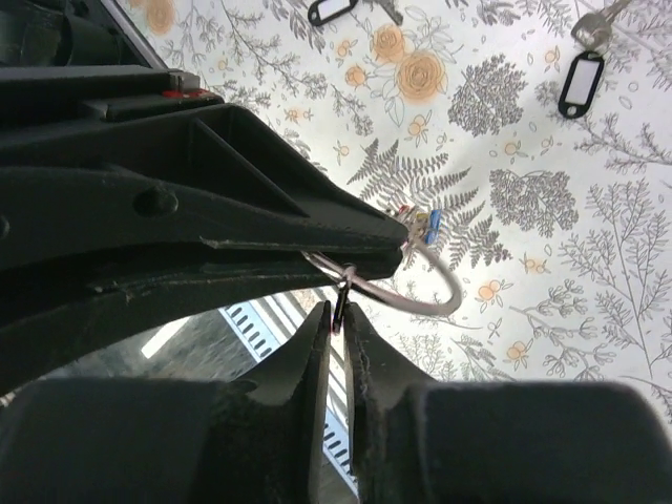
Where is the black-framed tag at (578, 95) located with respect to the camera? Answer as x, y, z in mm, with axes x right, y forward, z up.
(180, 307, 122)
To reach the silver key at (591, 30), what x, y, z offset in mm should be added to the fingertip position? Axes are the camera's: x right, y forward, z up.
(186, 150, 185)
